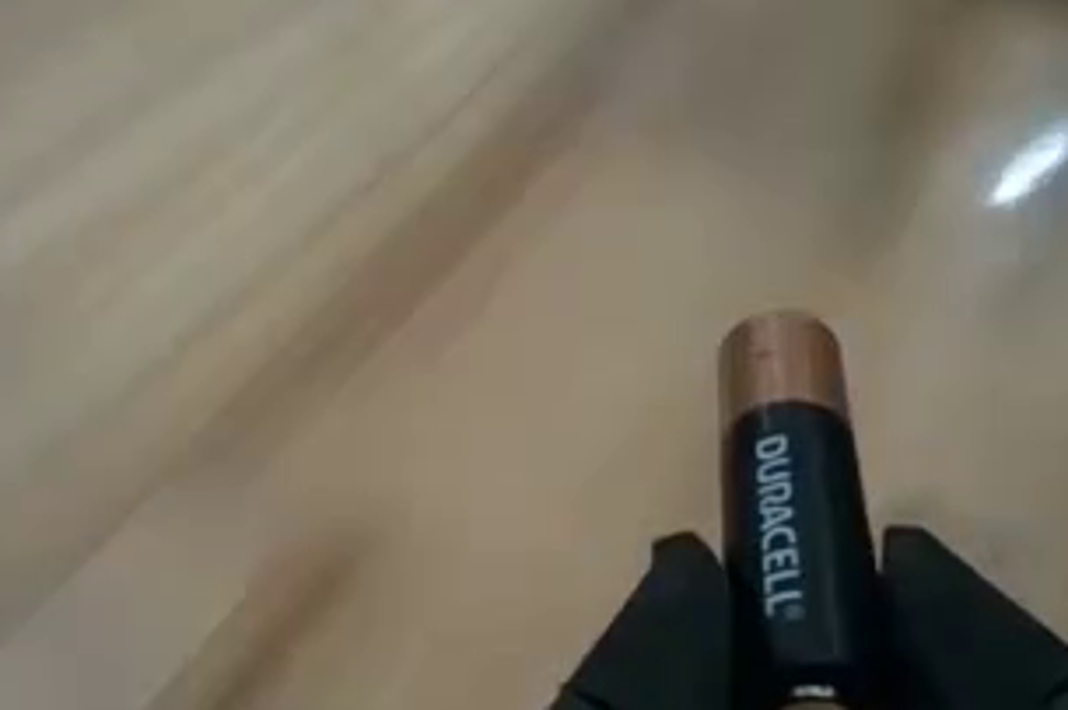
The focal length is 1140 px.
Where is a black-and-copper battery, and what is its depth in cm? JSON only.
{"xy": [796, 522], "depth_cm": 9.8}
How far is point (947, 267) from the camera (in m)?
0.453
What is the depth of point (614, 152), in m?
0.467
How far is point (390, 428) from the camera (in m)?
0.352
